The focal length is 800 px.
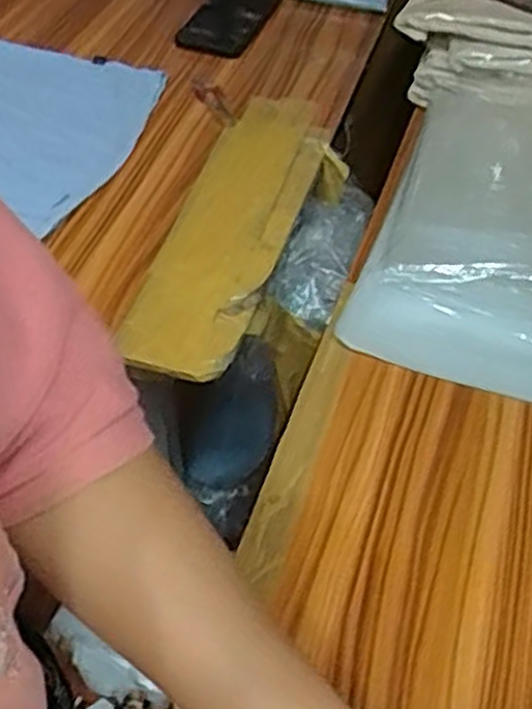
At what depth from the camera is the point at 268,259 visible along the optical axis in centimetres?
69.4

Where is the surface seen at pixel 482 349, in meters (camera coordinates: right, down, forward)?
(0.177, -0.004, 0.642)

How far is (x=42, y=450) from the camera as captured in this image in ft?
1.014

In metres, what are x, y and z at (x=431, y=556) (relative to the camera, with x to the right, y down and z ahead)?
(0.106, 0.130, 0.501)

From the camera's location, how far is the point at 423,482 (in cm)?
54.0

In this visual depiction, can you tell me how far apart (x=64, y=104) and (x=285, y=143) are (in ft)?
0.792

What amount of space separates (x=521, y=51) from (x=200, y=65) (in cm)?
36.8

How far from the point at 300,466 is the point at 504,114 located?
1.594ft

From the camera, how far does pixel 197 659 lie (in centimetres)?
30.3

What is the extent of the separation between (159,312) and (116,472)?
0.339 meters

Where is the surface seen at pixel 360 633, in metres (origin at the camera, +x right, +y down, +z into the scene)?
(0.056, 0.167, 0.465)

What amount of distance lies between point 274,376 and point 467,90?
38.2cm

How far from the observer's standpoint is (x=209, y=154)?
0.829 meters

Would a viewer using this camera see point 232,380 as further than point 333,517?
Yes

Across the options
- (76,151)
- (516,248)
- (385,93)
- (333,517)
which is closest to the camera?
(333,517)

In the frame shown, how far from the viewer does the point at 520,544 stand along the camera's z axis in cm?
50.7

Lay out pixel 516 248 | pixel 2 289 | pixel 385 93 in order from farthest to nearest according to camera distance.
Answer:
pixel 385 93 > pixel 516 248 > pixel 2 289

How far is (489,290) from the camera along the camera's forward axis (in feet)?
2.061

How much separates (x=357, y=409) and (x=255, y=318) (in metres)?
0.122

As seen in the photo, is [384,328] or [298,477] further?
[384,328]

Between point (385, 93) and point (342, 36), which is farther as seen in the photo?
point (342, 36)

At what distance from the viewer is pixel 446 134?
0.805 metres

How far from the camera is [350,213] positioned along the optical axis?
2.689 feet
